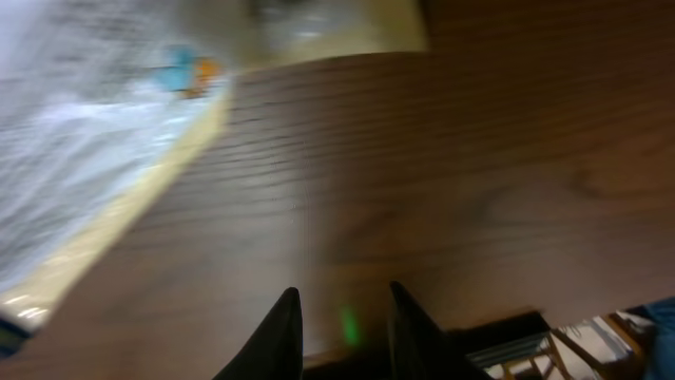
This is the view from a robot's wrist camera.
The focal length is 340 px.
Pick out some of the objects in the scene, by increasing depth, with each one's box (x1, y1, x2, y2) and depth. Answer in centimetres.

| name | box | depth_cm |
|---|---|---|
| clear plastic bag | [0, 0, 425, 332] | 12.8 |
| blue and orange object | [157, 45, 220, 99] | 13.0 |

